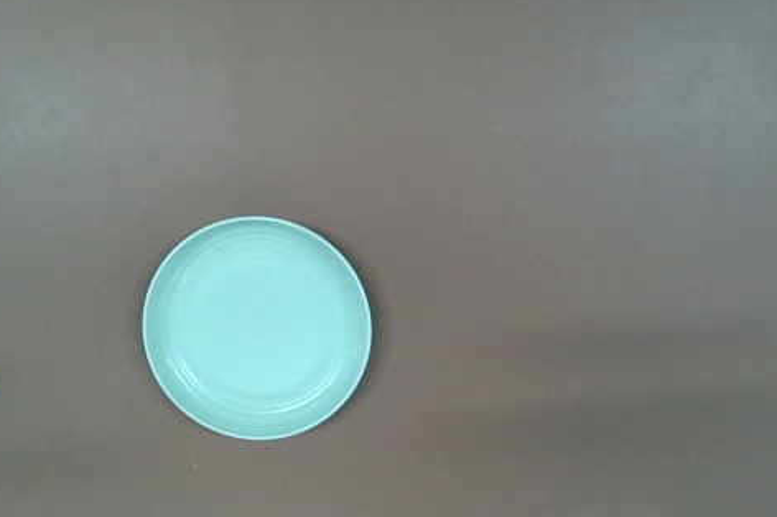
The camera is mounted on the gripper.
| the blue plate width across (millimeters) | 200 |
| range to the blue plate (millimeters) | 574 |
